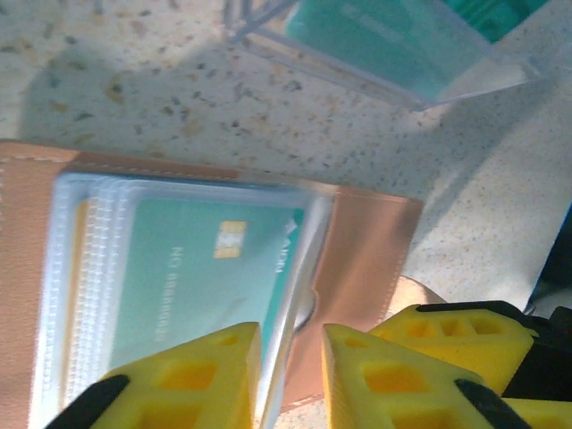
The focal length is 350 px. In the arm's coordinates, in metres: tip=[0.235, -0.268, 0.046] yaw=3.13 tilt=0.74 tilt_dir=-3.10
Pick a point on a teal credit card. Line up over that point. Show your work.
Teal credit card: pixel (179, 277)
Where the gripper would land: (245, 304)
Error right in the picture ≈ -0.018 m
Error up in the picture ≈ 0.019 m
Picture right, in the arm's axes = (cos(yaw), sin(yaw)) = (cos(3.13), sin(3.13)) = (-1.000, 0.012)
Picture up, in the arm's axes = (-sin(yaw), cos(yaw)) = (-0.012, -1.000)
Move = error right × picture right + error up × picture up = -0.018 × (-1.000, 0.012) + 0.019 × (-0.012, -1.000) = (0.018, -0.019) m
New position = tip + move = (0.235, -0.268) + (0.018, -0.019) = (0.253, -0.287) m
Distance to move = √(0.018² + (-0.019)²) = 0.026 m
Lined up before the move (within 0.02 m)? 0.026 ≥ 0.02, so no
